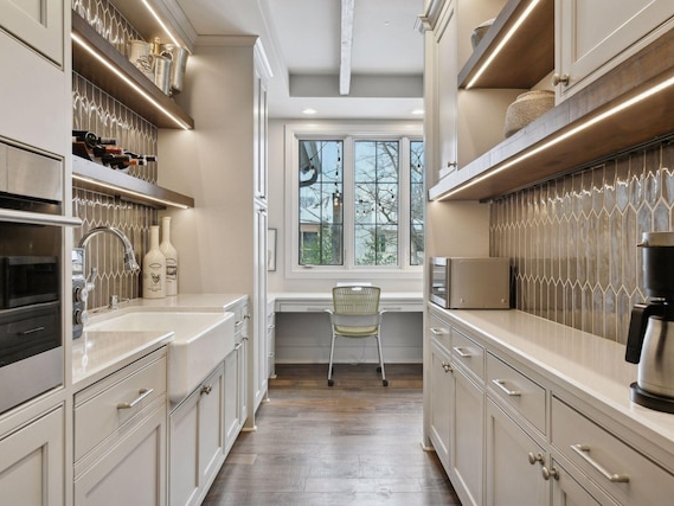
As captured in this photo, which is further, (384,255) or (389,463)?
(384,255)

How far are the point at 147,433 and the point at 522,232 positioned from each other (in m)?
1.78

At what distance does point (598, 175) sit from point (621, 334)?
56 cm

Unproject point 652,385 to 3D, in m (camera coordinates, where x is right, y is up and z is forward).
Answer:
(0.58, -0.24, 0.81)

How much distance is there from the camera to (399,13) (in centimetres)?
308

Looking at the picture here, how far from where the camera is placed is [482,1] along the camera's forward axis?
6.71 ft

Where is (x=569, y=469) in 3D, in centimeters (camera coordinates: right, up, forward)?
(53, -49, 101)

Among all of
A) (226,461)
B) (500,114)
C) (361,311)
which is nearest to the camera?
(500,114)

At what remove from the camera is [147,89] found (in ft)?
7.27

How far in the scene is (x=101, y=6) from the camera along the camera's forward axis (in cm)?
221

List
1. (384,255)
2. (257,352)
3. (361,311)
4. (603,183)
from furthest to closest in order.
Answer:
1. (384,255)
2. (361,311)
3. (257,352)
4. (603,183)

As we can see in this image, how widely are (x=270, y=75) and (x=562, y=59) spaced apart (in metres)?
2.67

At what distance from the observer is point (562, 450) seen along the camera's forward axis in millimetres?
1051

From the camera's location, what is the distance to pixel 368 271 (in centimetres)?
469

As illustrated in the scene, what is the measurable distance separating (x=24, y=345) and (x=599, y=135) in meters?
1.45

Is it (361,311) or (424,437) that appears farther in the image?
(361,311)

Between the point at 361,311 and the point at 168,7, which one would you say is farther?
the point at 361,311

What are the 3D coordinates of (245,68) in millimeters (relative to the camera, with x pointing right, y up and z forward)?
(-586, 1189, 2920)

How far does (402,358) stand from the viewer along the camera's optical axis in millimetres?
4638

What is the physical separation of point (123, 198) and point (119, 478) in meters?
1.62

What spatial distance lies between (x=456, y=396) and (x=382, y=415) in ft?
4.41

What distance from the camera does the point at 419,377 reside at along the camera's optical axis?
414 cm

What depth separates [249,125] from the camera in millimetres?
2930
